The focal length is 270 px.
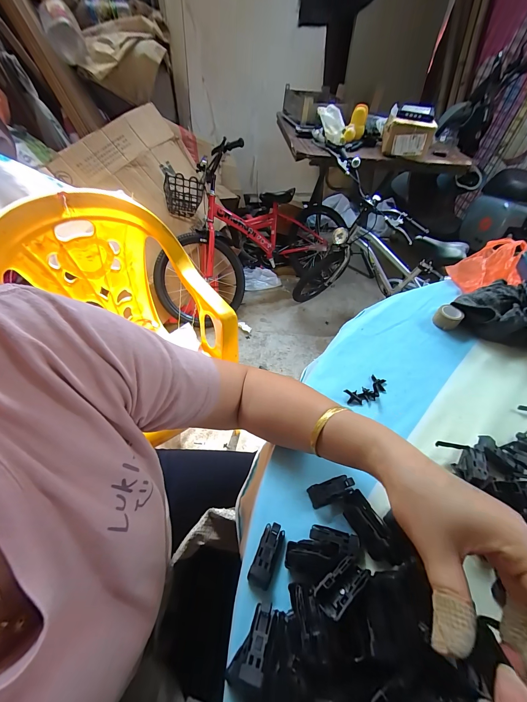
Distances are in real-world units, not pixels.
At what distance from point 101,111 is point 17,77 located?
43.4 centimetres

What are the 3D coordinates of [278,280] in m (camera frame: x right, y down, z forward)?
(0.105, -0.506, 1.973)

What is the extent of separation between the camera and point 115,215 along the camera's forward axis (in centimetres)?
81.0

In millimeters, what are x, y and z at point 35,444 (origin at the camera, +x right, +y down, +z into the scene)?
(-142, 58, 171)

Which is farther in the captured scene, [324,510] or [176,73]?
[176,73]

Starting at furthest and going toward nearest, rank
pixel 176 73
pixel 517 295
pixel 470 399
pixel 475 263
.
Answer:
pixel 176 73
pixel 475 263
pixel 517 295
pixel 470 399

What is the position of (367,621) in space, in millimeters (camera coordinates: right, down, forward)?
(74, 193, 196)

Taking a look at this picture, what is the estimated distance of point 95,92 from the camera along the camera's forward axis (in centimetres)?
175.3

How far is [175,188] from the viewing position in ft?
4.642

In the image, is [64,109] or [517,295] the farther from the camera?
[64,109]

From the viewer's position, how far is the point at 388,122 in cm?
137.9

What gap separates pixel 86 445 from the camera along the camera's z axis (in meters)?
0.193

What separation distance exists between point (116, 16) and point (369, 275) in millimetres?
2377

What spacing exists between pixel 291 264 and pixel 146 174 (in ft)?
3.300

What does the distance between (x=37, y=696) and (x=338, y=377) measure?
366 millimetres

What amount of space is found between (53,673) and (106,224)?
92.5 centimetres

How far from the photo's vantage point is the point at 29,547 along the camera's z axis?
0.523 feet

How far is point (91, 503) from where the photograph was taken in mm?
193

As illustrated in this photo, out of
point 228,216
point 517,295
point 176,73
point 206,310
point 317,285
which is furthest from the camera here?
point 176,73

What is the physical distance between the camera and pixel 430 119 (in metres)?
1.341

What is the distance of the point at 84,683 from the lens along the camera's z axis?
0.185 meters

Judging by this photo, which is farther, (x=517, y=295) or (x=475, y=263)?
(x=475, y=263)

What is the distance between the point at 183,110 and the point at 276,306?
180.1 cm
